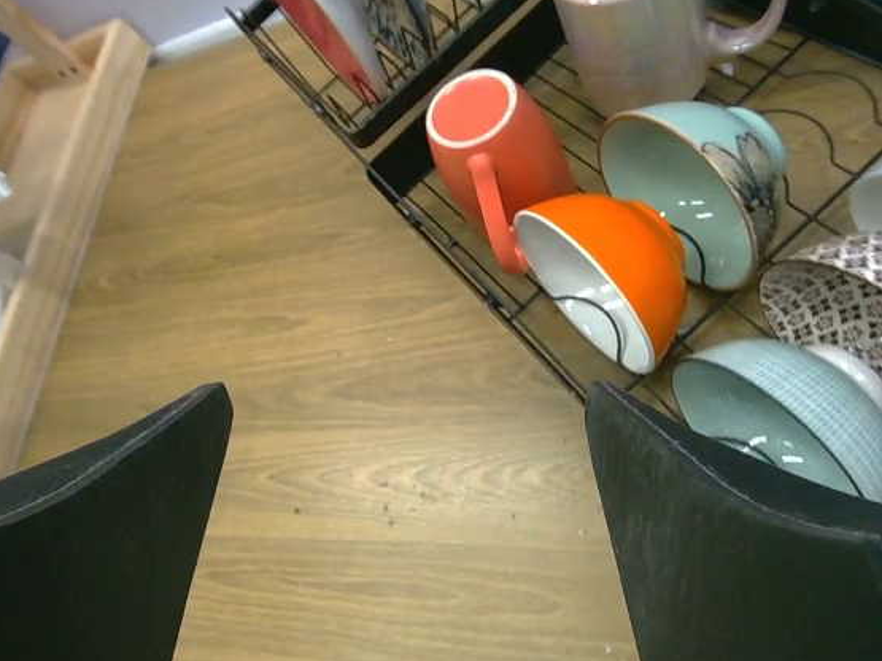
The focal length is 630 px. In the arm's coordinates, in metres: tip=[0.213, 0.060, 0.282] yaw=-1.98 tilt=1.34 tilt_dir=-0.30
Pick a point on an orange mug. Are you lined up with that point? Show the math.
Orange mug: pixel (495, 145)
Going straight down, the gripper lands at: (612, 525)
Gap right in the image ≈ -0.018 m
Gap up in the image ≈ 0.194 m
Image right, in the arm's axes = (cos(yaw), sin(yaw)) = (cos(-1.98), sin(-1.98)) = (-0.398, -0.917)
Image up, in the arm's axes = (-sin(yaw), cos(yaw)) = (0.917, -0.398)
Move = gap right × image right + gap up × image up = -0.018 × (-0.398, -0.917) + 0.194 × (0.917, -0.398) = (0.185, -0.061) m
Target = tip + move = (0.213, 0.060) + (0.185, -0.061) = (0.398, -0.001) m
Distance to move = √(0.185² + (-0.061)²) = 0.195 m
Lined up (within 0.02 m)? 0.195 ≥ 0.02, so no
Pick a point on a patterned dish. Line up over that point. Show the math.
Patterned dish: pixel (855, 294)
Going straight down, the gripper lands at: (612, 525)
Gap right in the image ≈ 0.136 m
Gap up in the image ≈ 0.080 m
Image right, in the arm's axes = (cos(yaw), sin(yaw)) = (cos(-1.98), sin(-1.98)) = (-0.398, -0.917)
Image up, in the arm's axes = (-sin(yaw), cos(yaw)) = (0.917, -0.398)
Move = gap right × image right + gap up × image up = 0.136 × (-0.398, -0.917) + 0.080 × (0.917, -0.398) = (0.019, -0.157) m
Target = tip + move = (0.213, 0.060) + (0.019, -0.157) = (0.232, -0.097) m
Distance to move = √(0.019² + (-0.157)²) = 0.158 m
Lined up before the move (within 0.02 m)? 0.158 ≥ 0.02, so no
